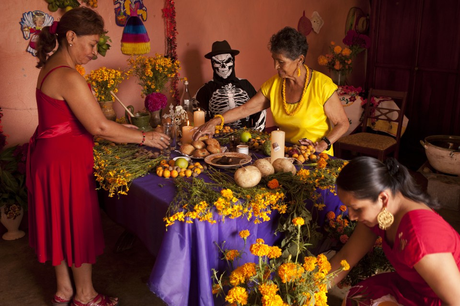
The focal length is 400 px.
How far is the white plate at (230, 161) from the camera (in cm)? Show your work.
Edge pixels: (204, 162), (251, 158)
Actual size ≈ 28.0 cm
Apparent size = sqrt((251 - 204)^2 + (162 - 158)^2) = 47 px
Depth = focal length * actual size / apparent size = 400 * 28.0 / 47 = 238.3 cm
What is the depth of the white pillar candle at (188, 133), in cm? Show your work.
Edge pixels: (188, 120), (186, 143)
Actual size ≈ 16.6 cm
Apparent size = sqrt((188 - 186)^2 + (143 - 120)^2) = 23 px
Depth = focal length * actual size / apparent size = 400 * 16.6 / 23 = 288.7 cm
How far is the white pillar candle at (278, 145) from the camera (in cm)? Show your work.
Edge pixels: (272, 131), (272, 164)
Actual size ≈ 19.0 cm
Apparent size = 164 - 131 = 33 px
Depth = focal length * actual size / apparent size = 400 * 19.0 / 33 = 230.3 cm
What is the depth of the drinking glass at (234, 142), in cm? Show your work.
Edge pixels: (234, 134), (234, 151)
Actual size ≈ 11.5 cm
Apparent size = 151 - 134 = 17 px
Depth = focal length * actual size / apparent size = 400 * 11.5 / 17 = 270.6 cm
